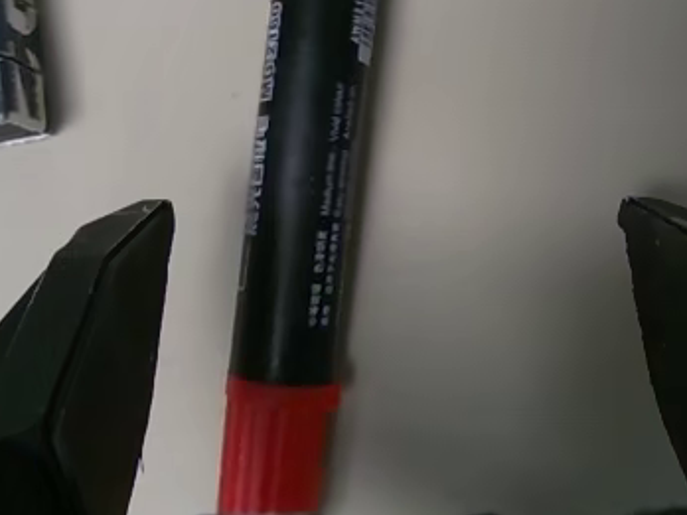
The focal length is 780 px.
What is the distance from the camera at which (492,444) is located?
0.135 m

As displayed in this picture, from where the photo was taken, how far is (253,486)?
0.129 metres

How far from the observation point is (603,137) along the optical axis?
13.0cm

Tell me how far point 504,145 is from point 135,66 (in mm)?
69

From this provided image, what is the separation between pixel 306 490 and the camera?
132 millimetres

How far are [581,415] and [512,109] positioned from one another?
53 mm

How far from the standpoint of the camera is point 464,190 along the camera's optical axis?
134 mm

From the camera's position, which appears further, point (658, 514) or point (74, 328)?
point (74, 328)

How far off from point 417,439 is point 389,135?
53 mm

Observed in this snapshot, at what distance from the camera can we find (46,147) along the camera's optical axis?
145mm

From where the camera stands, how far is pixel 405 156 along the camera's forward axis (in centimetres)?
13.5

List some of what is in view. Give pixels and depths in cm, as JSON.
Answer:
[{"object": "red cap", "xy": [279, 452], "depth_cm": 12.9}]

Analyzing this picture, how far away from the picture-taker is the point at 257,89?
13.9cm

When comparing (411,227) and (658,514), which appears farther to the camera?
(411,227)

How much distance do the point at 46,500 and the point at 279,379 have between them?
0.049m

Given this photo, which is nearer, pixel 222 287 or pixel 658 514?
pixel 658 514

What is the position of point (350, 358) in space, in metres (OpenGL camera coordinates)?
(0.001, -0.017, -0.139)

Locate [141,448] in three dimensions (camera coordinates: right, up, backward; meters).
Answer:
(-0.027, -0.025, -0.106)
